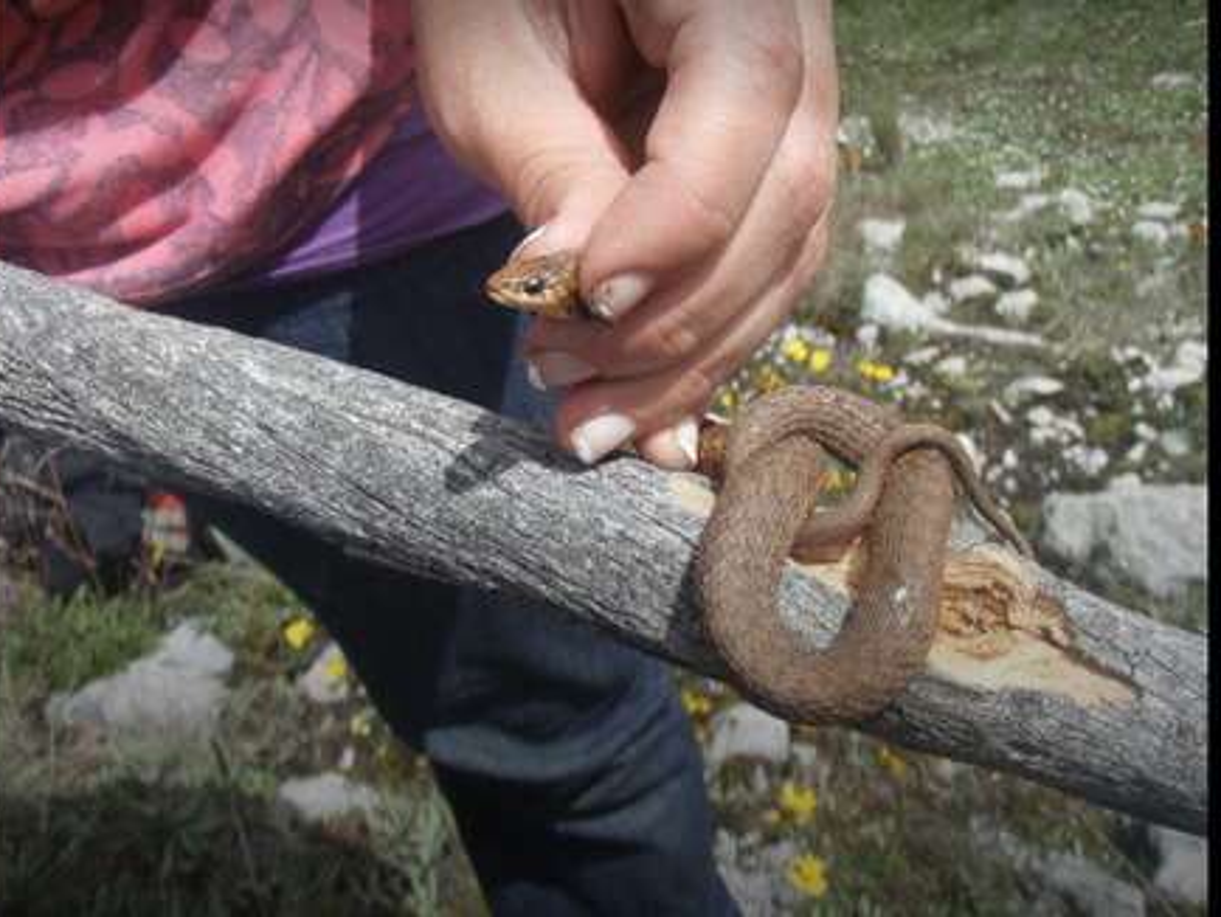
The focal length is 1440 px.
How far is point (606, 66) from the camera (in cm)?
46.6
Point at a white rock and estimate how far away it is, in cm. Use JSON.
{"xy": [156, 690], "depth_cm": 103.8}
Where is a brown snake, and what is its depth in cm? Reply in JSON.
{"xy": [786, 524], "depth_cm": 44.3}
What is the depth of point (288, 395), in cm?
46.7
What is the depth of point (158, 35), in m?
0.544
